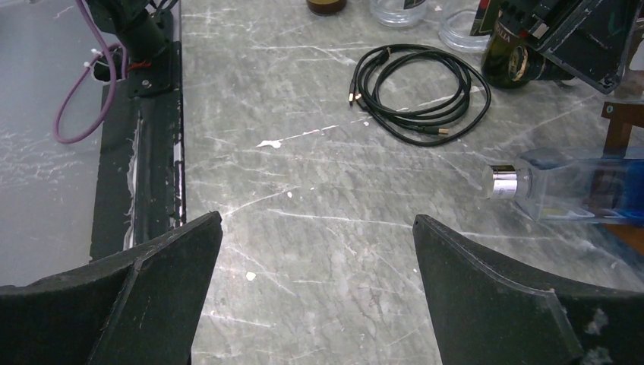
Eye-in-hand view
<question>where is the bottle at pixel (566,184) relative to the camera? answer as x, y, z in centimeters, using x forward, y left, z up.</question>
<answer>(28.4, -20.8, -0.3)</answer>
